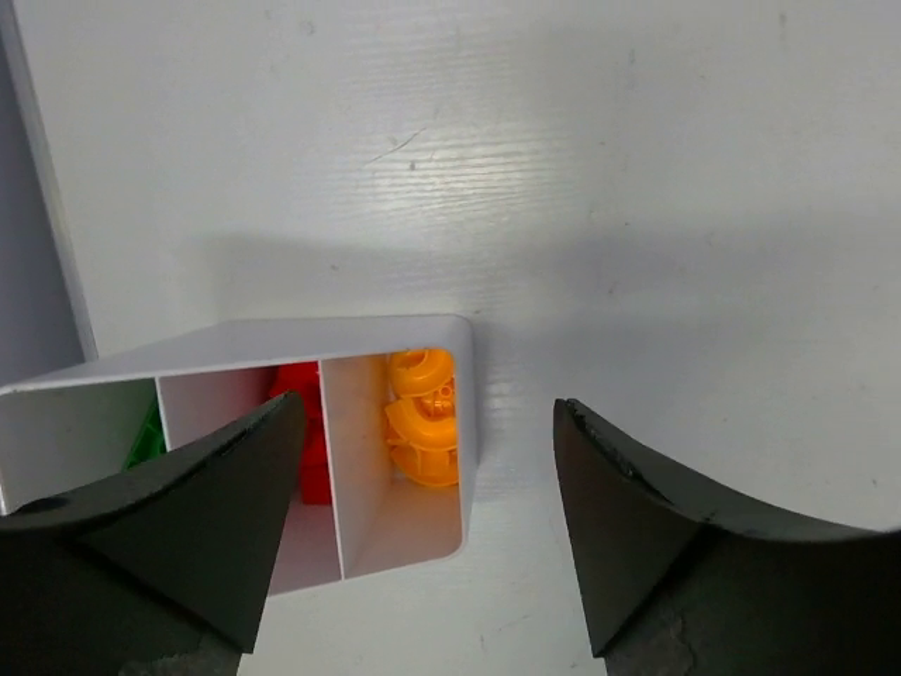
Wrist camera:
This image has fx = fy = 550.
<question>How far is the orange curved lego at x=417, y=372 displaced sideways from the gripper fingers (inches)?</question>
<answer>0.4in to the left.</answer>
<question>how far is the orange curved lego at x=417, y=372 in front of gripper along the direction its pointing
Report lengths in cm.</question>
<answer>8.3cm.</answer>
